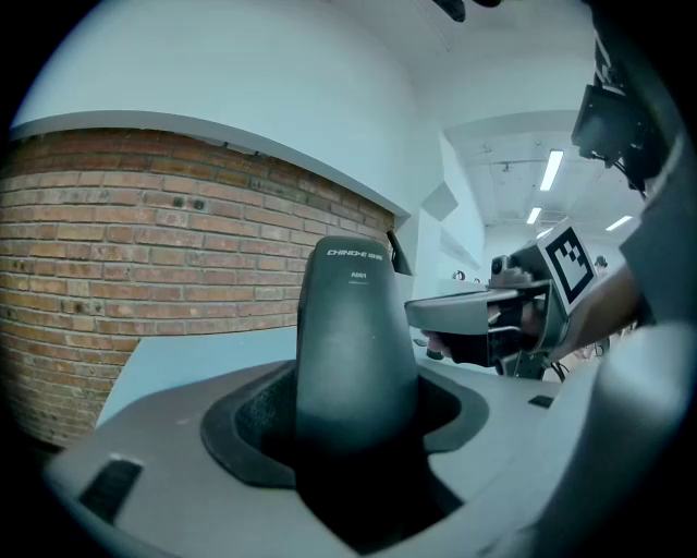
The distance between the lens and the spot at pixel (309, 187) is 65 centimetres.
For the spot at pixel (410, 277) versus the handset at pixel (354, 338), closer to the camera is the handset at pixel (354, 338).
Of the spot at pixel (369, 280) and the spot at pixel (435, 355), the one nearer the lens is the spot at pixel (369, 280).
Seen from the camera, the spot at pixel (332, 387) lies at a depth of 6 centimetres.
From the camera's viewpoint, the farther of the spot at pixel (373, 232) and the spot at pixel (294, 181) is the spot at pixel (373, 232).
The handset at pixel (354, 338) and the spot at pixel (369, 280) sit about 4 centimetres from each other.
